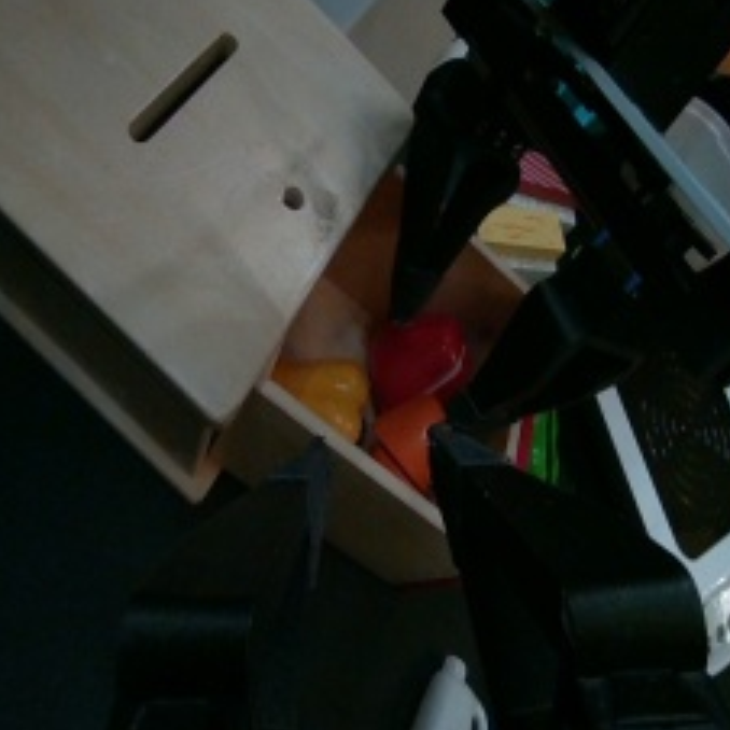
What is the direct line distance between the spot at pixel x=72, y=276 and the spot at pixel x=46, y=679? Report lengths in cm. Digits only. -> 12.8
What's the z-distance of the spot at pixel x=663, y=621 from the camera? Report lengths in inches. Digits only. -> 2.8
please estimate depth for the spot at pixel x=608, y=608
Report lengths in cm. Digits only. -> 7.1
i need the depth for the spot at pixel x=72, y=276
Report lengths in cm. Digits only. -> 13.8
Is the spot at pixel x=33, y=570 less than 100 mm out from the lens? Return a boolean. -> false
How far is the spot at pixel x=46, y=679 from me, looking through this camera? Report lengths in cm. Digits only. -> 19.0
